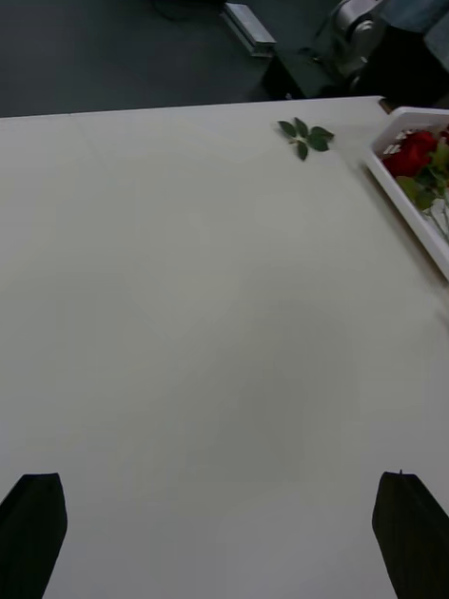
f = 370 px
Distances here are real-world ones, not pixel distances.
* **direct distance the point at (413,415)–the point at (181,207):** 43.8 centimeters.
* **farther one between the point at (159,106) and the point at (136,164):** The point at (159,106).
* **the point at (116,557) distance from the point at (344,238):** 55.6 centimeters.
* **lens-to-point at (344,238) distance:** 64.8 centimeters.
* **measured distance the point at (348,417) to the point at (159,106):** 177.8 centimeters.
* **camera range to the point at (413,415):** 52.3 centimeters.
